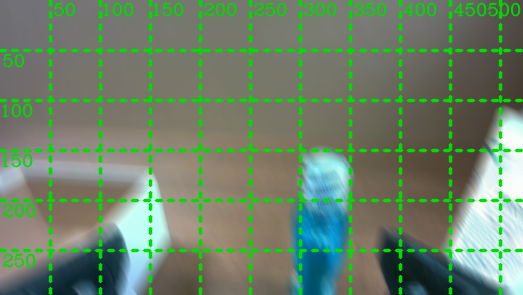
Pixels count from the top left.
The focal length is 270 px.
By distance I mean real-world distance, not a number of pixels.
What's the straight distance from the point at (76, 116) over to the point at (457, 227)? 809 mm
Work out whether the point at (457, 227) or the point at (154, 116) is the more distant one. the point at (154, 116)
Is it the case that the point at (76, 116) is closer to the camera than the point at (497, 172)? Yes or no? no
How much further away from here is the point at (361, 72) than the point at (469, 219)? 370 mm
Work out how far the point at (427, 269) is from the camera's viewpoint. 71 mm
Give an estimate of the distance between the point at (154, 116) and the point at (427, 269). 665 mm
